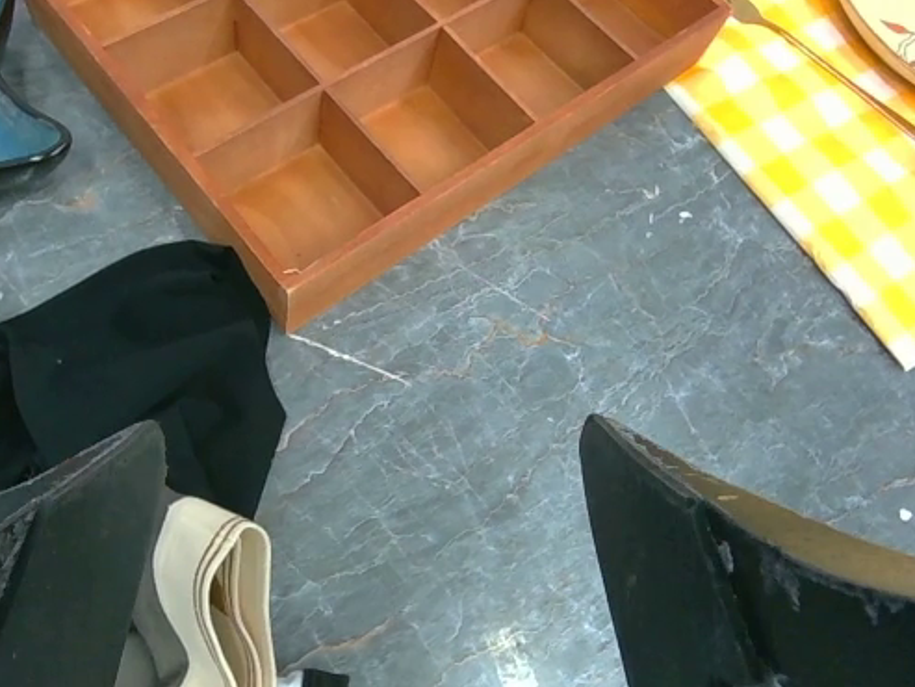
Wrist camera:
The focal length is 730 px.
**Do you know how far the fingertips are from the underwear located at (143, 665)? Round it.**
about 19 cm

**my fingertips and the jet-black garment located at (138, 366), less than 9 cm apart?**
no

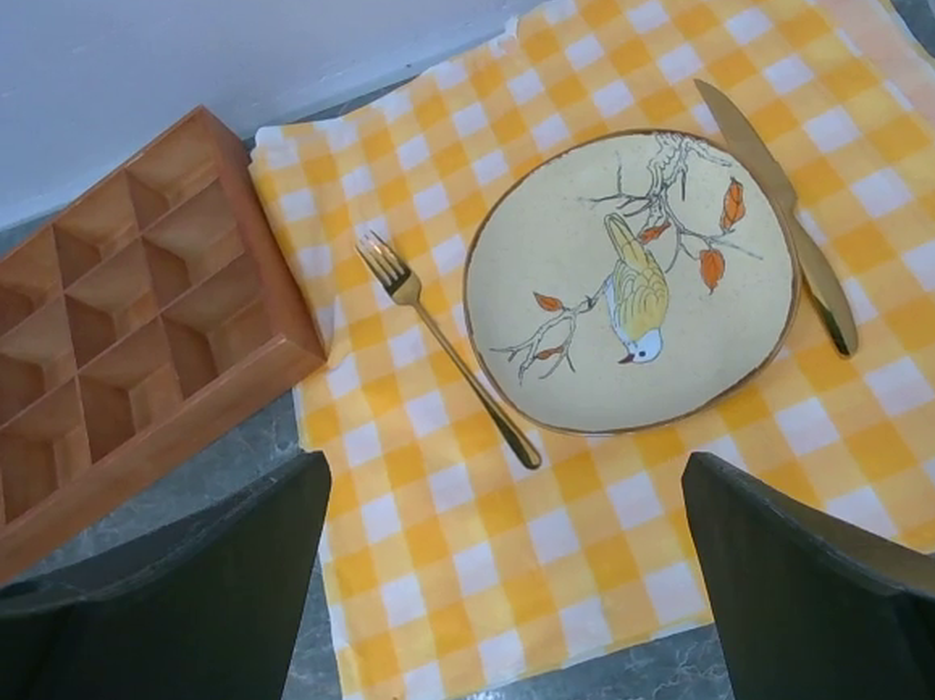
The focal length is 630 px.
**Do you know how far the fingertips are from the plate located at (630, 279)? Round it.**
about 26 cm

